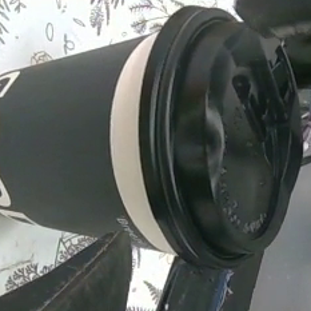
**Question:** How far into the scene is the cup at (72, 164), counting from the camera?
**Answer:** That's 16.8 cm.

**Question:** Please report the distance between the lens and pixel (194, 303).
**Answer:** Around 37.7 cm.

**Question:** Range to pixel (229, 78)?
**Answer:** Somewhere near 15.9 cm.

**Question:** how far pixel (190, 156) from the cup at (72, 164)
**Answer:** It comes to 4.1 cm.

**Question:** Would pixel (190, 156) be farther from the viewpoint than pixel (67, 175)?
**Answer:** nope

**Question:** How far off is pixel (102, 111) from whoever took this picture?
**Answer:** Looks like 15.9 cm.

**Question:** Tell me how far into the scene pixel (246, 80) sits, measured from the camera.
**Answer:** Maybe 16.9 cm.

